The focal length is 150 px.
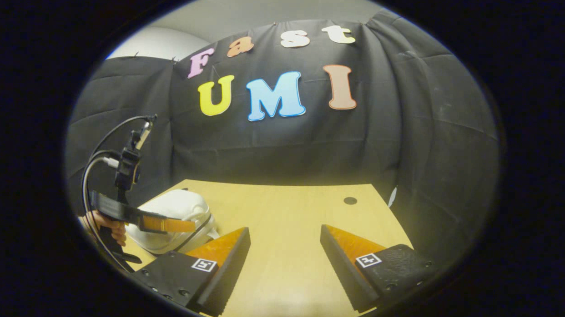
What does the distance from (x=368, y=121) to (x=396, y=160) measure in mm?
301

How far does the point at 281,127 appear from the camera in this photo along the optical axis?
772mm

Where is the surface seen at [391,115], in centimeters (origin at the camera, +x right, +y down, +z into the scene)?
(58.8, -27.4, 58.5)

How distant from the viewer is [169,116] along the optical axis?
37.77 inches

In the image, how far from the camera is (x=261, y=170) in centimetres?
85.6

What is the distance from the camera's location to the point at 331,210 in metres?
0.467

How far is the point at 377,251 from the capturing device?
0.221 ft

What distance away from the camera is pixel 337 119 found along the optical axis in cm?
68.7

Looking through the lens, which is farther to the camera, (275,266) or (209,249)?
(275,266)

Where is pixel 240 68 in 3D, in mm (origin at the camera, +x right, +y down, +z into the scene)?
(-275, -676, 756)

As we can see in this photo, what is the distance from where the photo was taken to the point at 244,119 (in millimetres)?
820

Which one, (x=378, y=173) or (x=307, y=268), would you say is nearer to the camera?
(x=307, y=268)

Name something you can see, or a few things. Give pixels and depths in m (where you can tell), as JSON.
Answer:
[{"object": "tabletop", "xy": [286, 209], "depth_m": 0.506}, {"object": "suitcase", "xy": [173, 214]}]

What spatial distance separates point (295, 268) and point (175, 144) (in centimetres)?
129.2

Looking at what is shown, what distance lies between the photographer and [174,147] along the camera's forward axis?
1.009m

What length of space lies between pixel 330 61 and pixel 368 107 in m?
0.364

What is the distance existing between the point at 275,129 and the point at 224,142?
0.360m

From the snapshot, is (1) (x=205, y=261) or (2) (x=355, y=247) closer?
(1) (x=205, y=261)
